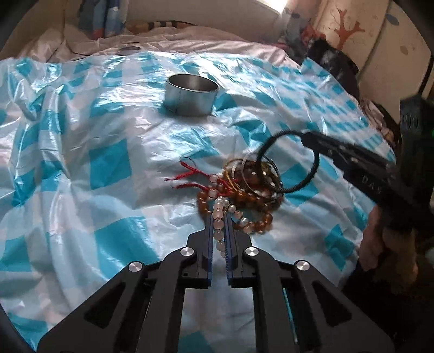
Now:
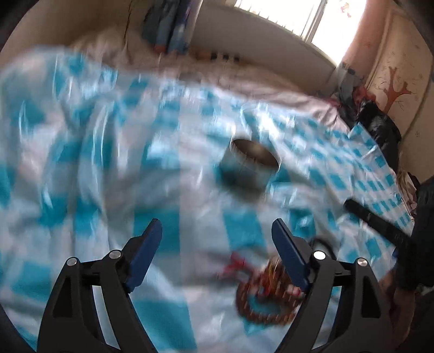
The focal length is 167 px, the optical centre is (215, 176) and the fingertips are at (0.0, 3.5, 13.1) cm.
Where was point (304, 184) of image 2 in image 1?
[252, 105]
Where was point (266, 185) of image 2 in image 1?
[211, 109]
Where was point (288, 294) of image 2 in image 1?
[256, 195]
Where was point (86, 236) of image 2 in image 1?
[52, 192]
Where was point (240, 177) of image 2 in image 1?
[181, 104]
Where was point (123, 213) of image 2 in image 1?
[80, 160]
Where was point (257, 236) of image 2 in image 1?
[206, 147]
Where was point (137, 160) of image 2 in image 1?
[86, 115]
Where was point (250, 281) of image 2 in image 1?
[207, 185]
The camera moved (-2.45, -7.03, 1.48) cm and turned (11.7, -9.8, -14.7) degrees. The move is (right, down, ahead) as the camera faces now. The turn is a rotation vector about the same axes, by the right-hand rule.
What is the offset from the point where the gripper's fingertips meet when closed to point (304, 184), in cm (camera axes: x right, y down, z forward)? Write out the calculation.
Match in image 1: (252, 105)
Lens distortion: too large to triangulate
Depth ≈ 31.1 cm
Right of the camera ≈ 18.4 cm
Down from the camera ≈ 1.6 cm
Offset = (right, down, depth) - fingertips = (18.4, 1.6, 31.1) - (0.0, 3.5, 13.1) = (18.4, -1.9, 18.0) cm
Between the fingers? no
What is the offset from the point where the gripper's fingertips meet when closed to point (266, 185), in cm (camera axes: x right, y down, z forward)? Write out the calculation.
Match in image 1: (211, 109)
Lens distortion: too large to triangulate
Depth ≈ 27.9 cm
Right of the camera ≈ 8.7 cm
Down from the camera ≈ 1.4 cm
Offset = (right, down, depth) - fingertips = (8.7, 1.4, 27.9) - (0.0, 3.5, 13.1) = (8.7, -2.1, 14.8) cm
Between the fingers? no
